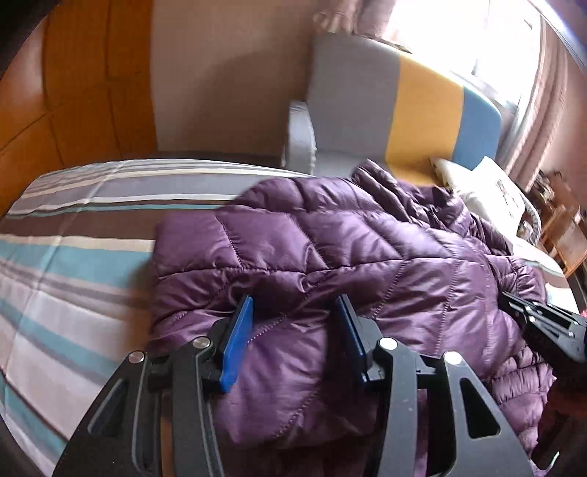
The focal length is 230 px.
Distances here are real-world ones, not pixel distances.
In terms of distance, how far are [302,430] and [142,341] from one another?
13.0cm

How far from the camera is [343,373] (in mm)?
95

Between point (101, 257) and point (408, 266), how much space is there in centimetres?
27.9

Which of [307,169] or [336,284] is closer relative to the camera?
[336,284]

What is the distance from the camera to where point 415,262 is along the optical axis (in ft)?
0.442

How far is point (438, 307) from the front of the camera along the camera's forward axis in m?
0.114

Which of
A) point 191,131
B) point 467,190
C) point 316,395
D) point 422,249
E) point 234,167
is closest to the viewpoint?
point 316,395

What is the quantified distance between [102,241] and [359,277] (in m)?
0.261

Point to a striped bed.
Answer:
(73,257)

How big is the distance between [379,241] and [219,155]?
4.448ft

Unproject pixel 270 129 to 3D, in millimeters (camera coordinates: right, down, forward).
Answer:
(-127, -668, 1177)

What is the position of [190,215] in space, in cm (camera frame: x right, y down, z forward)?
(-7.8, -2.3, 16.1)

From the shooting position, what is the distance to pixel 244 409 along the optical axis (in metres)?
0.079

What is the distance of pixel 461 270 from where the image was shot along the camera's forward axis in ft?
0.433

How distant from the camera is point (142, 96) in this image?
2.911ft

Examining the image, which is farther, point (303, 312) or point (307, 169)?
point (307, 169)

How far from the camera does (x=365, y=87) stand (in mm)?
714

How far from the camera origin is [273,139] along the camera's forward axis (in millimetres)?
1223

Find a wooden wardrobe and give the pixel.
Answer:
(55,92)
